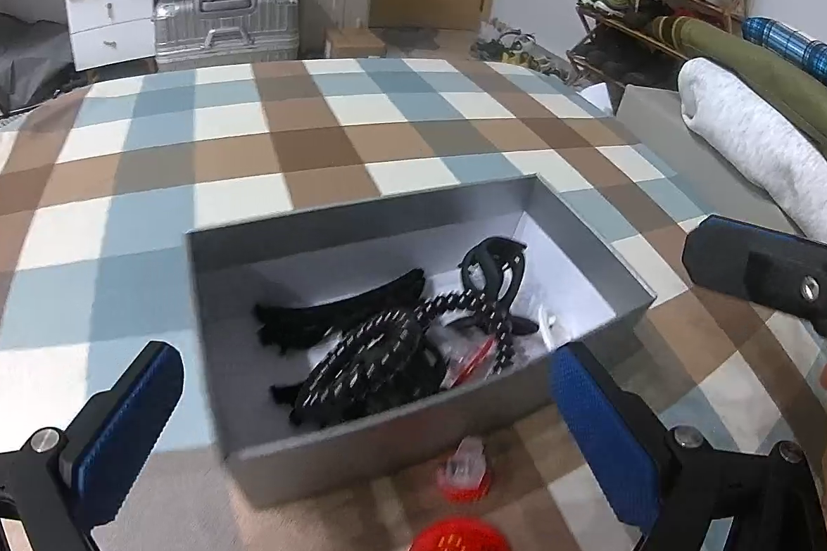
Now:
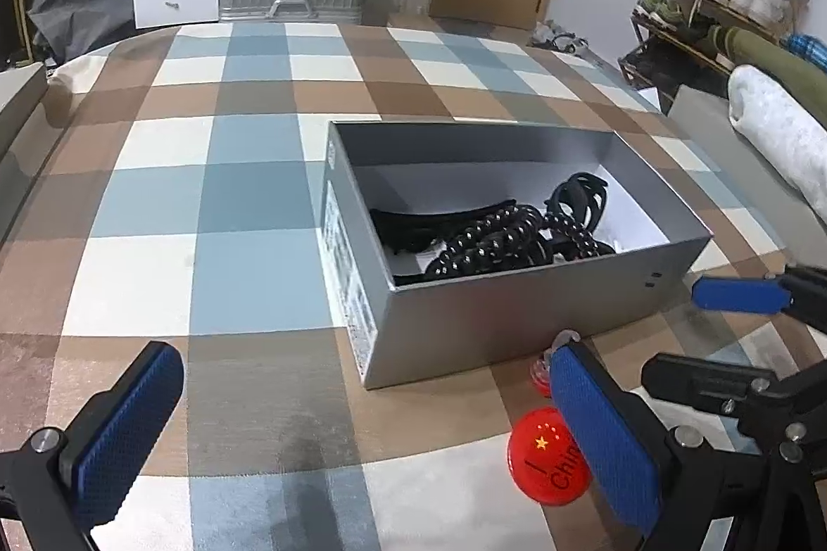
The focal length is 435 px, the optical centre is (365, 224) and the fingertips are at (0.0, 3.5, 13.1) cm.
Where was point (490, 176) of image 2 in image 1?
[391, 249]
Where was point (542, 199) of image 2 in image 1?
[454, 264]
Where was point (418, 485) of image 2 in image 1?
out of view
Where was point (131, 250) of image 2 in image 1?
[32, 363]
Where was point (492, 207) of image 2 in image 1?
[392, 286]
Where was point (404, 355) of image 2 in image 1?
[275, 486]
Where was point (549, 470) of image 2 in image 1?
out of view
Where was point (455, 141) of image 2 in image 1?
[345, 222]
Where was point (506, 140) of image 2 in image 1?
[406, 211]
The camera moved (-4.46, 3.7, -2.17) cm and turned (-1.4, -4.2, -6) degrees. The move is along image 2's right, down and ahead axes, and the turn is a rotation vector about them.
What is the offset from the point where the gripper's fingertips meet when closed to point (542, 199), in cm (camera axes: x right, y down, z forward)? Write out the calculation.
In image 1: (454, 264)
Lens distortion: small
Without the rotation = (454, 264) rotated by (1.4, 4.2, 6) degrees = (483, 265)
Disparity in y = 265 - 199 = 66 px
Pixels from centre = 265 - 224 = 41 px
Depth = (focal length * move down - pixels from centre * move ahead) / disparity = (435 * 3.7 - 41 * (-2.17)) / 66 = (1609.5 - (-88.97)) / 66 = 1698.47 / 66 = 25.7 cm
Right of the camera ≈ 11.2 cm
Down from the camera ≈ -1.6 cm
From the fingertips = (right, down, depth) - fingertips = (11.2, -1.6, 25.7) - (0.0, 3.5, 13.1) = (11.2, -5.1, 12.6) cm
Between the fingers? no
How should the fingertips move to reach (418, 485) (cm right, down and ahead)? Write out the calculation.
In image 1: out of view, so can't triangulate
Estimated depth ≈ 13.8 cm
Right of the camera ≈ 1.9 cm
Down from the camera ≈ 9.6 cm
From the fingertips = (right, down, depth) - fingertips = (1.9, 9.6, 13.8) - (0.0, 3.5, 13.1) = (1.9, 6.1, 0.7) cm
Between the fingers? no
